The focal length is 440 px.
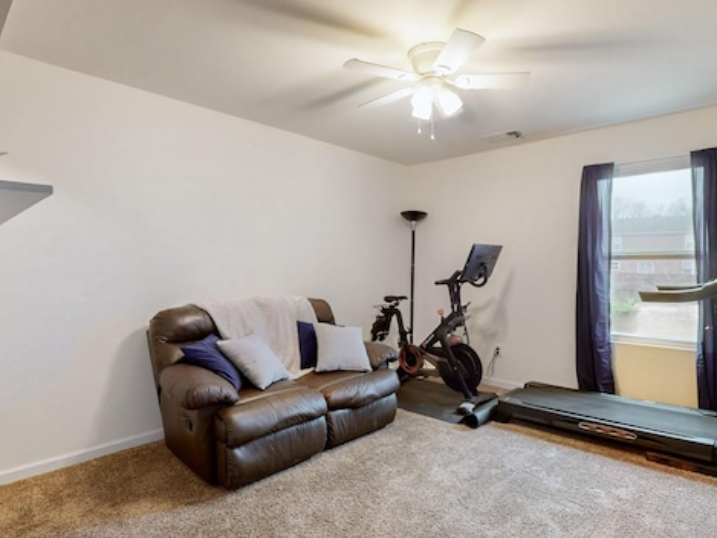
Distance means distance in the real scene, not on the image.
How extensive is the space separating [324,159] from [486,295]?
221cm

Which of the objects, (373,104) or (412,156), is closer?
(373,104)

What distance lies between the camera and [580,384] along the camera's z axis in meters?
3.95

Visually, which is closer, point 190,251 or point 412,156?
point 190,251

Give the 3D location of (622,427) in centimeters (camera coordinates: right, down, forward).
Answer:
(178, 106, 293)

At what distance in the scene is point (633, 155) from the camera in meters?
3.75

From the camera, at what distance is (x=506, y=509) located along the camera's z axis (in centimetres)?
228

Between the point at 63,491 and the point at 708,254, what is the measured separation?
4.58 m

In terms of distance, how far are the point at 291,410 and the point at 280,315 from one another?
107cm

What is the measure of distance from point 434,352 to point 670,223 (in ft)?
7.48

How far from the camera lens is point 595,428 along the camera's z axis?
3.02 metres

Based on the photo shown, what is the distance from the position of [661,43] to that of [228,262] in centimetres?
324

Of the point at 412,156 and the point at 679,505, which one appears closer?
the point at 679,505

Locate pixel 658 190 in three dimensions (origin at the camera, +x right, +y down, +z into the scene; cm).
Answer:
(256, -67, 371)

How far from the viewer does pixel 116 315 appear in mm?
3066

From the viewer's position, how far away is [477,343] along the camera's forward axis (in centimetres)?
476

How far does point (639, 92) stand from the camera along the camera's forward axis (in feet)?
10.1

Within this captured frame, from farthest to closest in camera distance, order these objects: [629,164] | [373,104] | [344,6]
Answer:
[629,164], [373,104], [344,6]

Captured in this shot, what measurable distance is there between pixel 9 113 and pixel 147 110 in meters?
0.81

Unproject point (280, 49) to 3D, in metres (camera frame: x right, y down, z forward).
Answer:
(-0.44, -1.26, 2.55)

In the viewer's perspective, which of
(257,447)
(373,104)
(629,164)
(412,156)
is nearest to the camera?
(257,447)

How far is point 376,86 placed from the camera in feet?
10.0

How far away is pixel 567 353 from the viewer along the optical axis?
4119 millimetres
